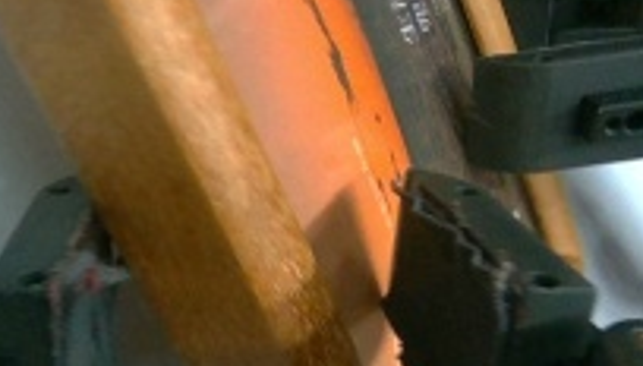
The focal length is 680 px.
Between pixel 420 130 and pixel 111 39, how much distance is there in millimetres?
98

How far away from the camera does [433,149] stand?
0.158 meters

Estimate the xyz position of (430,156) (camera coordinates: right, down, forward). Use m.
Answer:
(0.023, -0.006, 0.157)

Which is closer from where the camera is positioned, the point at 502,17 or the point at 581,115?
the point at 581,115

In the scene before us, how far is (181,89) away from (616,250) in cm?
23.8

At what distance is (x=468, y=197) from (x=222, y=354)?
0.039 meters

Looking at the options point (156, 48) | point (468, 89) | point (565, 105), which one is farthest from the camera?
point (468, 89)

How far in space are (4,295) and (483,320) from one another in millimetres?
52

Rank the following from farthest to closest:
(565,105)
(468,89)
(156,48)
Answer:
(468,89), (565,105), (156,48)

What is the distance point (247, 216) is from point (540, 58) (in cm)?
8.8

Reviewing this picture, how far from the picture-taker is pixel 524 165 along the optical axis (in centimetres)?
15.0

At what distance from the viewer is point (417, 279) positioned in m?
0.097

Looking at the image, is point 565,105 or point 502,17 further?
point 502,17

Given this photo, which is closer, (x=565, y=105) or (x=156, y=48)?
(x=156, y=48)

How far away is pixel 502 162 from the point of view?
15.1 cm

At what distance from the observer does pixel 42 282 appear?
6.6 centimetres

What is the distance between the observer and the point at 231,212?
0.074 metres

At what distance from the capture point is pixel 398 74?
0.504ft

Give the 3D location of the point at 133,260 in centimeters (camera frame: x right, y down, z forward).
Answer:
(-2.3, 0.9, 8.0)

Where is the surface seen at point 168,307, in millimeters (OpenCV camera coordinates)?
(-19, 15, 82)

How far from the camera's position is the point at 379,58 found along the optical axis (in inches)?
6.01

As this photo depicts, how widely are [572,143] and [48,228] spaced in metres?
0.110

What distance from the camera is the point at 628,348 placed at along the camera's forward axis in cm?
7.2
